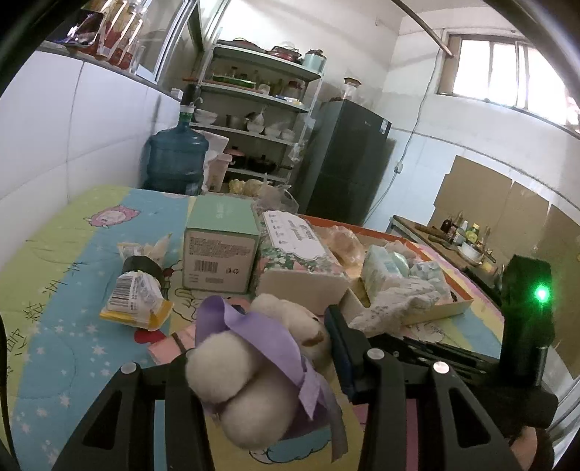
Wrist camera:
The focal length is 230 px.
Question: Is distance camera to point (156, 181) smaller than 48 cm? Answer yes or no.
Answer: no

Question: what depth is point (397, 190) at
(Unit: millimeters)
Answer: 1999 mm

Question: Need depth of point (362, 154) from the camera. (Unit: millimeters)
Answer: 1959 mm

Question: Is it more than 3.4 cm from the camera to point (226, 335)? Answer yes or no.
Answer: yes

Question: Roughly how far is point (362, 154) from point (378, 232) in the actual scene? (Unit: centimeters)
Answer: 175.0 cm

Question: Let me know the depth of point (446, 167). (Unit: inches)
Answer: 58.5 in

